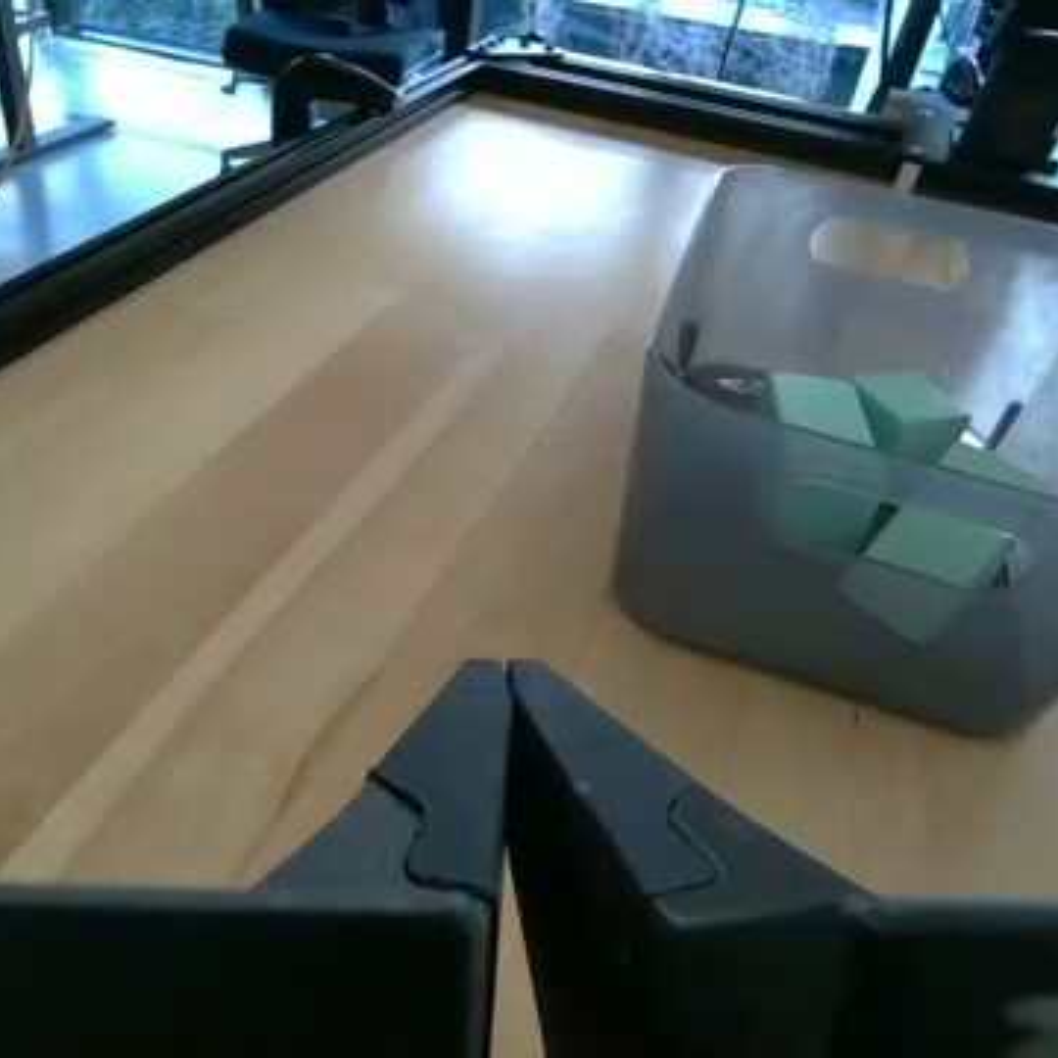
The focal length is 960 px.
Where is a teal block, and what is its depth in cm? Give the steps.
Pixel: (915, 415)
Endpoints: (868, 417), (968, 417)
Size in the image = 968 - 868 = 100 px
Actual size ~ 3.3 cm
Depth = focal length * actual size / size in the image = 960 * 3.3 / 100 = 31.7 cm
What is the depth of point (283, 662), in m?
0.263
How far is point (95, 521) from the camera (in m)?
0.303
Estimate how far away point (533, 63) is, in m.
0.737
